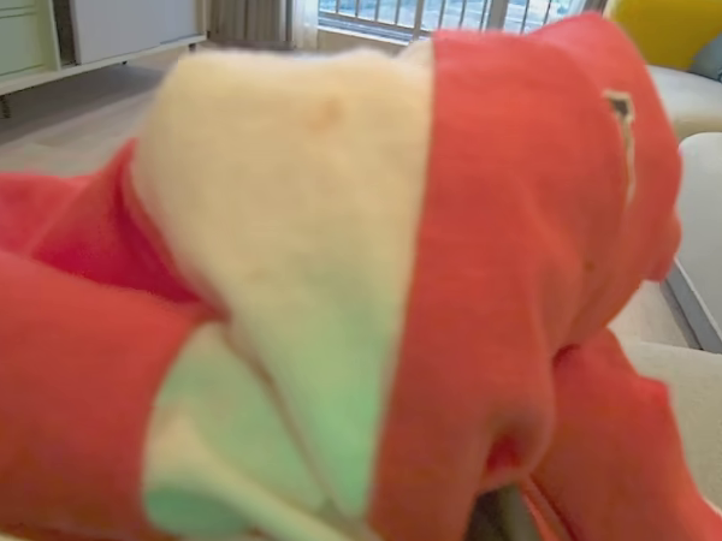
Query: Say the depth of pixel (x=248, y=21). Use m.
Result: I'd say 3.465 metres.
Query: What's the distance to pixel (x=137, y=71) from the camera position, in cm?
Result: It's roughly 259.2 centimetres from the lens.
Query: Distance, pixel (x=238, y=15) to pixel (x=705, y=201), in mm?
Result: About 2961 millimetres apart.
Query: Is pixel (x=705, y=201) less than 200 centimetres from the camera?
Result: yes
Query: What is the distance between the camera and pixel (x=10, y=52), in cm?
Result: Approximately 163.0 centimetres.
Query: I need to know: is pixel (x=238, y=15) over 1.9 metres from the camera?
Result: yes
